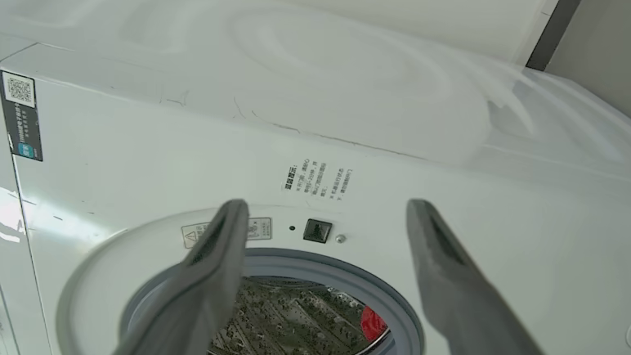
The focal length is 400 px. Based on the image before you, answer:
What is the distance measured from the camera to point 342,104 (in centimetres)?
35.2

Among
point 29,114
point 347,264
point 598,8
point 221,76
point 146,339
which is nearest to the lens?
point 146,339

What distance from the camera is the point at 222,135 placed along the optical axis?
0.946 feet

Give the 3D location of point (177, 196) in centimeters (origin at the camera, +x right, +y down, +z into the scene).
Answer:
(-10.8, 1.5, 31.6)

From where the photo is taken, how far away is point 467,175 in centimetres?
30.7

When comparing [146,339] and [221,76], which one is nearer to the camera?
[146,339]

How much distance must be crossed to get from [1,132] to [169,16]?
0.218m

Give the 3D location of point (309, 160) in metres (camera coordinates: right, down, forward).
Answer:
(-0.005, -0.013, 0.298)

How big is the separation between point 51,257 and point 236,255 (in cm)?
34.0

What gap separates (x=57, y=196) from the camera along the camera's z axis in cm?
31.9

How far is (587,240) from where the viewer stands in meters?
0.341

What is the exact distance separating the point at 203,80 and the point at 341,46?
0.856ft

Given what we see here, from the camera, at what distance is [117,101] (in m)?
0.276

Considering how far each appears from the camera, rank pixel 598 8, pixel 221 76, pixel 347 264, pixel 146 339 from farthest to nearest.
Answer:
1. pixel 598 8
2. pixel 347 264
3. pixel 221 76
4. pixel 146 339

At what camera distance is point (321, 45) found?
51.1cm

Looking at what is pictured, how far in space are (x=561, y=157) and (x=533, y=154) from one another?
4.0cm

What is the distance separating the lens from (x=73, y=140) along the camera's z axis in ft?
0.959

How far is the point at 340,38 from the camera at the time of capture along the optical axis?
57.4 cm

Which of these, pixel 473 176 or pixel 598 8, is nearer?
pixel 473 176

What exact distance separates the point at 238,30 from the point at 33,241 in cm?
29.6

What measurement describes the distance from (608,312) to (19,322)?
1.974ft

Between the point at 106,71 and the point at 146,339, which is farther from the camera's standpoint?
the point at 106,71

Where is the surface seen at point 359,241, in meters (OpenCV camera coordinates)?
(0.039, 0.058, 0.366)
